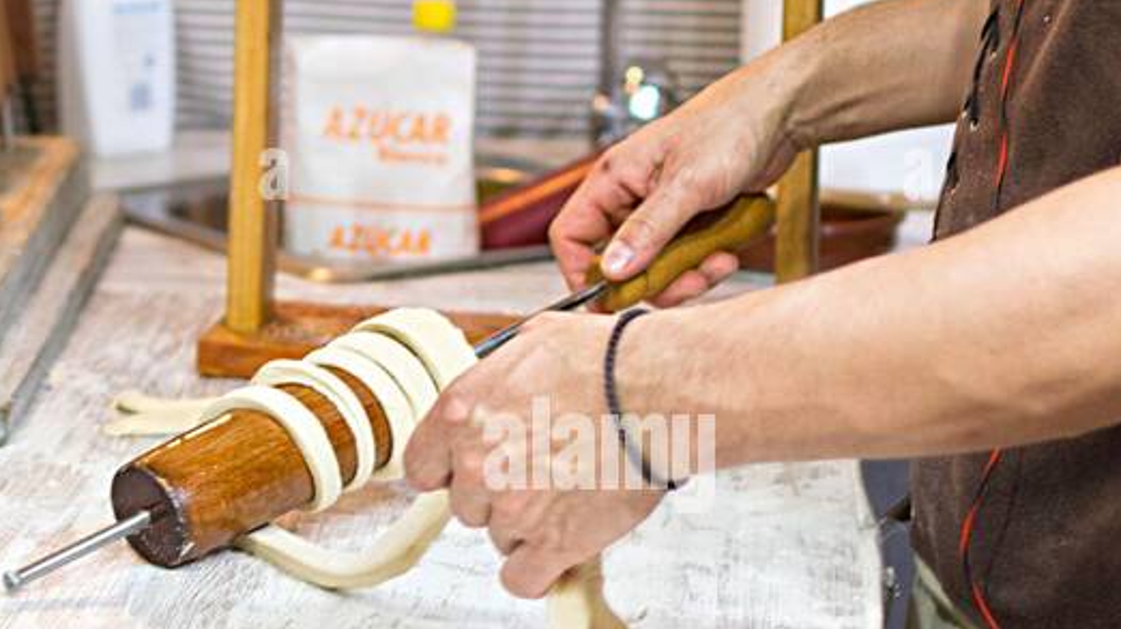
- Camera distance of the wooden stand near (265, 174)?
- Around 2.52 meters
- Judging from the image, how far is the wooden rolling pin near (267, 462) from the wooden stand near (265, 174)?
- Around 0.39 meters
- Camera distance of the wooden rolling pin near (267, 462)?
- Around 2.18 meters
